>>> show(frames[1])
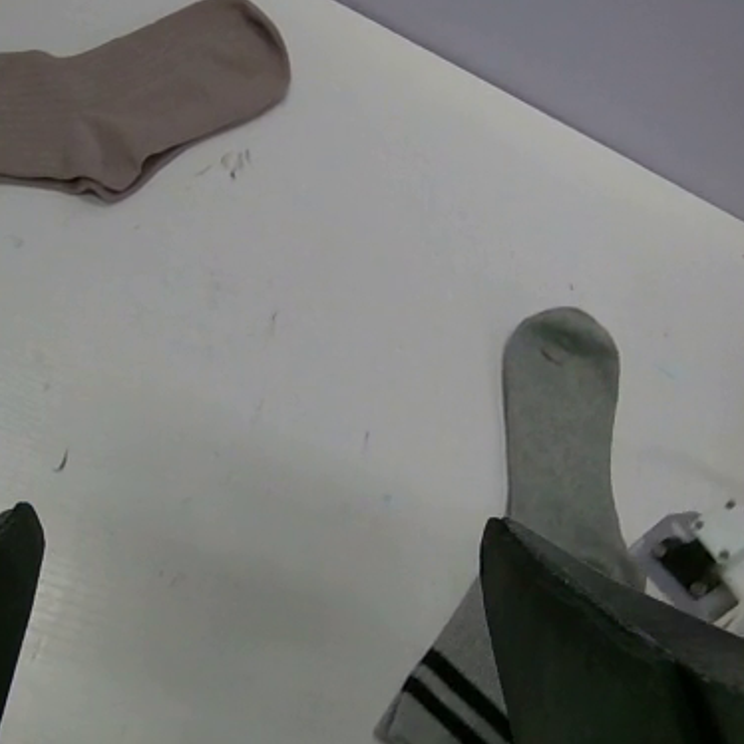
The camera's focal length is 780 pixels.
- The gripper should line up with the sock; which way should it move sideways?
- left
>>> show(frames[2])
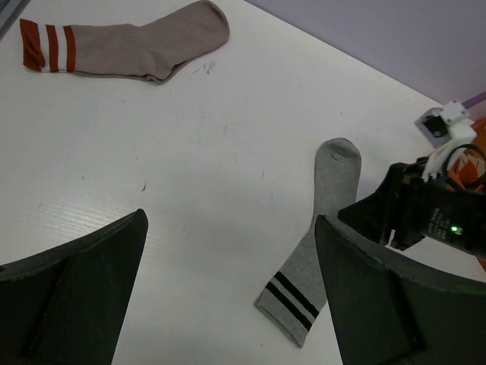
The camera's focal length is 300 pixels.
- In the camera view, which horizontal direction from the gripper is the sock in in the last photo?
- left
